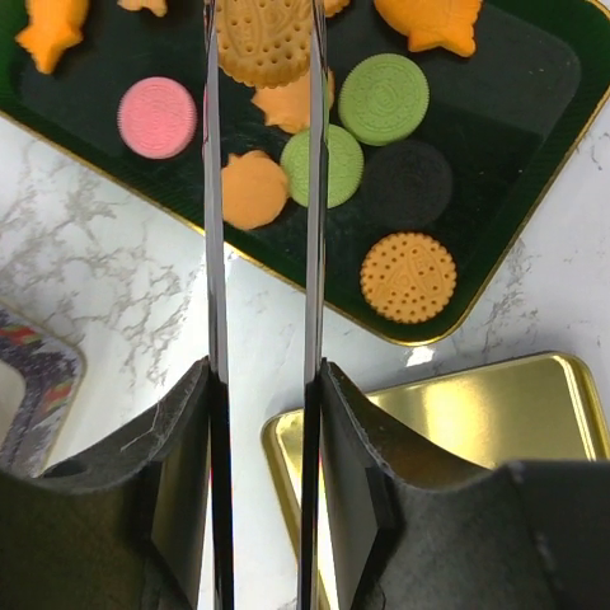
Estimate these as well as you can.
Query: What's the depth of the cookies in this frame? Don't use digits.
Result: twenty-five centimetres
Query: Planning a pinch grasp on one of the cookies: how wide is it? Don't use digits.
Result: five centimetres
